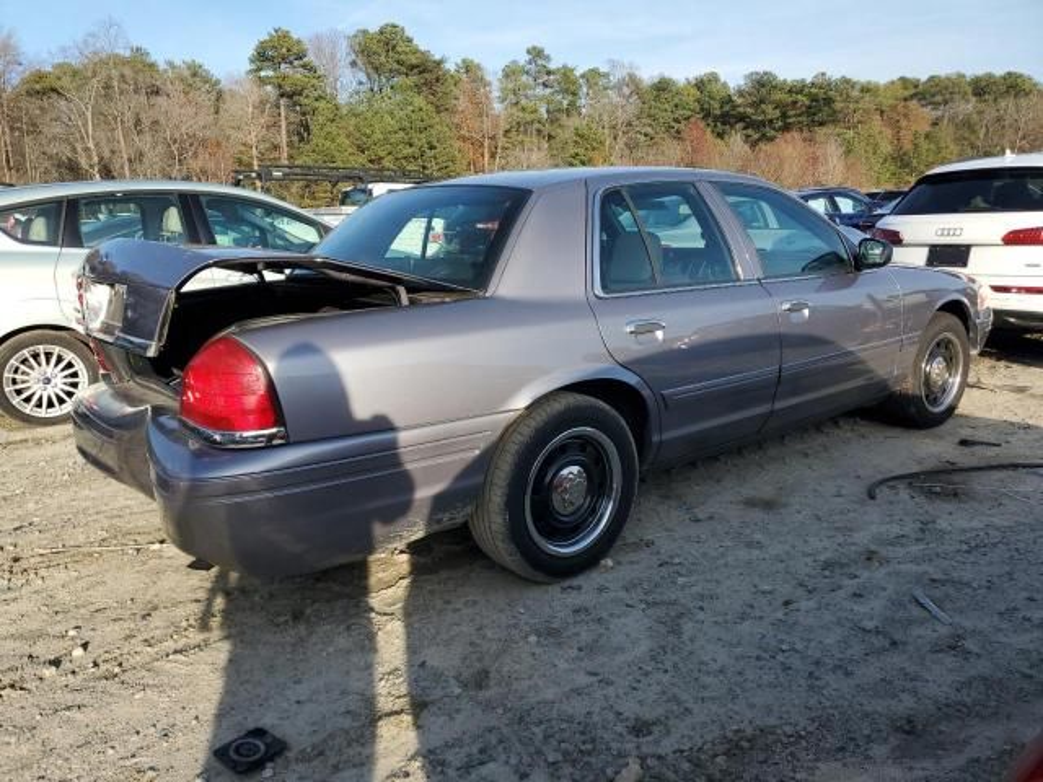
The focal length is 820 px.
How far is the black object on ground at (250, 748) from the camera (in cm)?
229.3
